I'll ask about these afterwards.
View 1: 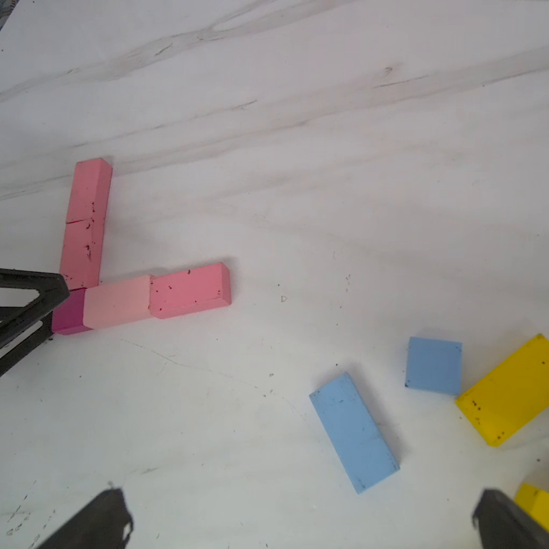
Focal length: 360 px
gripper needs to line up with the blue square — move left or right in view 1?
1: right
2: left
1
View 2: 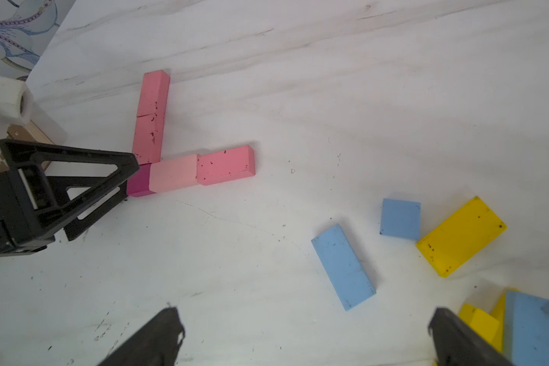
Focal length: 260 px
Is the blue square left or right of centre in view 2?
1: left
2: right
2
